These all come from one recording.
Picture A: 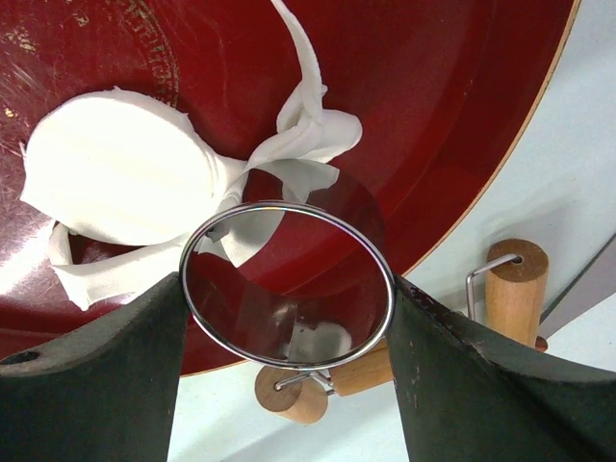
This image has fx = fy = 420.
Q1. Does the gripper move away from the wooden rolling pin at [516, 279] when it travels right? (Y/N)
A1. N

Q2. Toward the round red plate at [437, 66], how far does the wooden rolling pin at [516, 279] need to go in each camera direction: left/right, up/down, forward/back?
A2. Left 0.063m, up 0.083m and back 0.063m

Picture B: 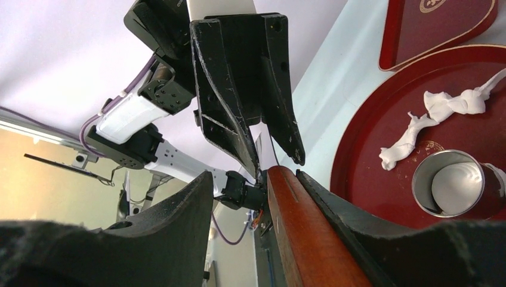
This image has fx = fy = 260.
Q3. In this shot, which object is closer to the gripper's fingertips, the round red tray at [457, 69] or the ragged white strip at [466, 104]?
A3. The ragged white strip

